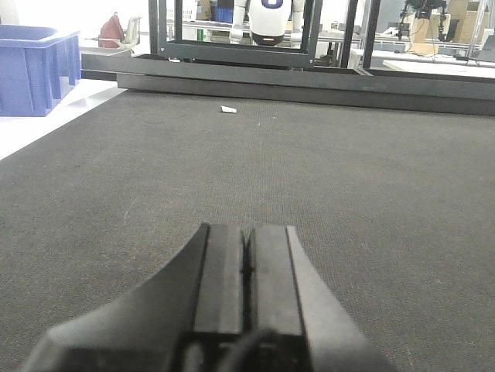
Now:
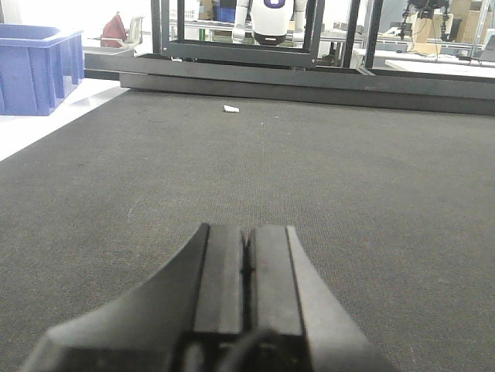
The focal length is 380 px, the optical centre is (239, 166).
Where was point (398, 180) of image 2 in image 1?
[396, 181]
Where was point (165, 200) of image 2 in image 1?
[161, 201]
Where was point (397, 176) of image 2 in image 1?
[395, 176]
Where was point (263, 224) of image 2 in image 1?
[262, 224]
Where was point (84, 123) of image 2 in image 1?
[81, 124]
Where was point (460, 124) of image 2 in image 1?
[457, 124]
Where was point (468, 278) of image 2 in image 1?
[465, 279]
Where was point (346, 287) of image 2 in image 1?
[343, 289]
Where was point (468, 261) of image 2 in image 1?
[465, 262]
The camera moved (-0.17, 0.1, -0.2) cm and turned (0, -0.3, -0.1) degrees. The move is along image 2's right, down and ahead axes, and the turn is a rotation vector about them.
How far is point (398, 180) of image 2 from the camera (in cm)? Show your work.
Same point in image 1: (396, 181)
Lens distortion: small
Corrected for the turn = (396, 181) rotated by (0, 0.3, 0.1) degrees = (398, 181)
Parallax in y = 181 - 180 = 1 px, too small to triangulate
Depth: about 54.2 cm
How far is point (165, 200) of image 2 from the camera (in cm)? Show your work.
Same point in image 1: (161, 201)
Lens distortion: small
Corrected for the turn = (161, 201) rotated by (0, 0.3, 0.1) degrees = (163, 201)
Parallax in x = 163 - 165 = -2 px, too small to triangulate
Depth: about 44.2 cm
